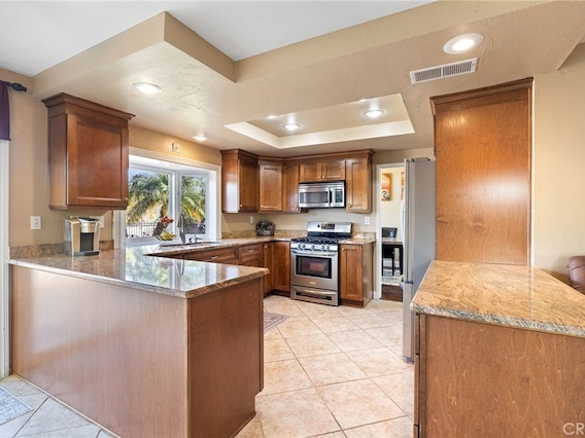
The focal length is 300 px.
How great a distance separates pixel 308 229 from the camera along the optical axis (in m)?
4.97

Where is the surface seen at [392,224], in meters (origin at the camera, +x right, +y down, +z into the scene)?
(2.13, 0.12, 6.29)

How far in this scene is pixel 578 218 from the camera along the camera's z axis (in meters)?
1.89

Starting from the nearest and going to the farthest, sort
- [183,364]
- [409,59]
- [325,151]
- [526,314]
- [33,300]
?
[526,314] < [183,364] < [409,59] < [33,300] < [325,151]

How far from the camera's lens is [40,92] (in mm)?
2312

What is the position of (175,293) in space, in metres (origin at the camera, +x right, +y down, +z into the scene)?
(-0.53, 0.34, 1.34)

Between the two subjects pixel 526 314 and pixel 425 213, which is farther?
pixel 425 213

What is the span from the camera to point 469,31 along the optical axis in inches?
59.9

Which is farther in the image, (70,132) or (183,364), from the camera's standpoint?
(70,132)

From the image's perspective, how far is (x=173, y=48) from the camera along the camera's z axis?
169cm

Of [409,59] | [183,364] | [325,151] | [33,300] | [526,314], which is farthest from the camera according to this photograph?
[325,151]

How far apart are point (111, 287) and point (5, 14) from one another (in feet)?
5.50

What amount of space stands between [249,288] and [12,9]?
2.06m

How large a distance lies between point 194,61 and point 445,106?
6.17ft

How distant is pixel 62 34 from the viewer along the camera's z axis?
184 centimetres

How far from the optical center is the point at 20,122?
2330mm

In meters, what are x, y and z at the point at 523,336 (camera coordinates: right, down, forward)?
(0.82, 0.42, 1.05)

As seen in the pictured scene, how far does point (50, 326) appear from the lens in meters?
2.00

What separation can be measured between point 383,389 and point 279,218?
11.6 feet

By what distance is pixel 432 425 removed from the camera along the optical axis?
1.18 m

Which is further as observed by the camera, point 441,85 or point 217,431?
point 441,85

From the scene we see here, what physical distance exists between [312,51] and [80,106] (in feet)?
6.46

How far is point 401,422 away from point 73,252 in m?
2.74
